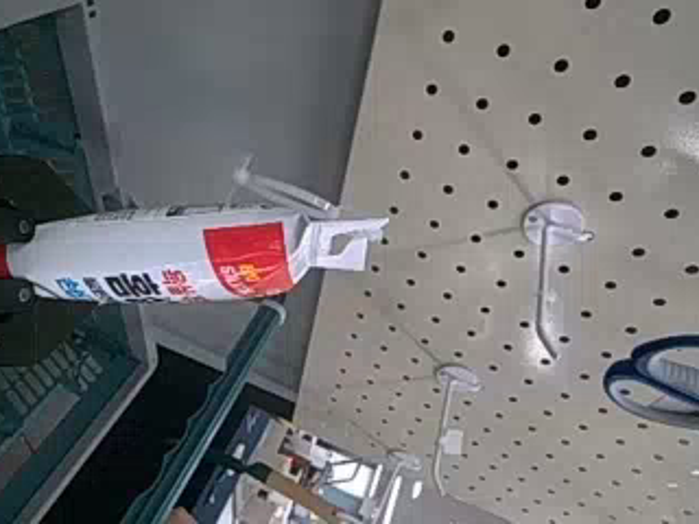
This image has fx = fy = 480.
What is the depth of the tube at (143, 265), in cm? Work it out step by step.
True size ≈ 2.1 cm
Endpoints: (142, 211), (144, 300)
Size in the image = √((144 − 142)² + (300 − 211)²) = 89 px
Distance from the camera = focal length × true size ÷ size in the image = 480 × 2.1 ÷ 89 = 11.3 cm
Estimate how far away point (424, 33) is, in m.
0.251
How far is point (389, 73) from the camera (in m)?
0.272
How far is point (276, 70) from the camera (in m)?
0.337
